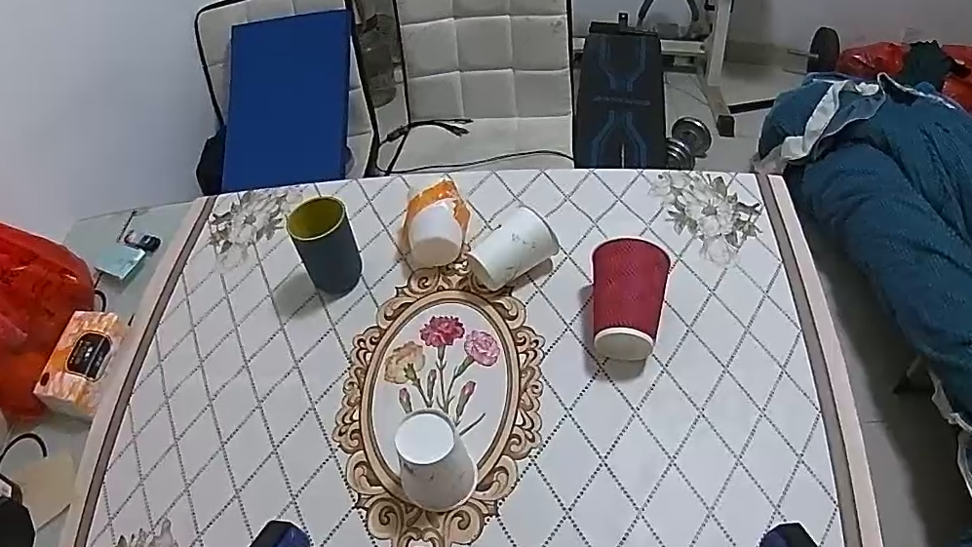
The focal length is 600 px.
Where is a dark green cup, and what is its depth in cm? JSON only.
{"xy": [317, 226], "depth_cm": 66.7}
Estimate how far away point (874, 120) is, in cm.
142.4
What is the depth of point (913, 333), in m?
1.165
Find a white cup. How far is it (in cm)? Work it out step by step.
Position in the image: (436, 464)
Opposite edges: (398, 466), (469, 454)
Size in the image = √((469 − 398)² + (466 − 454)²) = 72 px
Real size ≈ 6.3 cm
Depth = focal length × real size / size in the image = 600 × 6.3 / 72 = 52.5 cm
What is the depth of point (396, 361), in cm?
65.0
